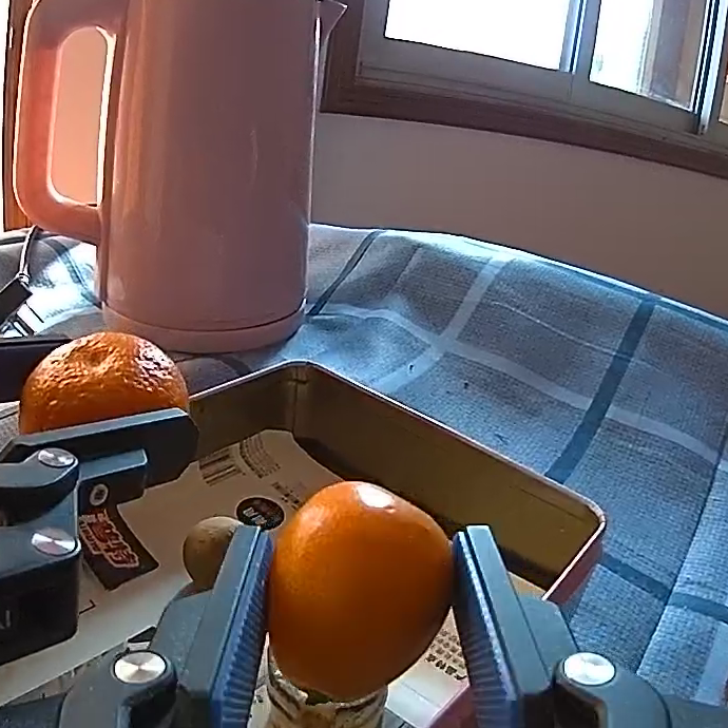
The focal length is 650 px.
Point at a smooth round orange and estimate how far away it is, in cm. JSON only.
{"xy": [363, 571], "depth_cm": 10.2}
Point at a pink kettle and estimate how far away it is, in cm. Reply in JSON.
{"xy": [211, 99], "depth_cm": 32.7}
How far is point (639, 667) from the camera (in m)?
0.20
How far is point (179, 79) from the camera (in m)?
0.32
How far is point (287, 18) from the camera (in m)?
0.32
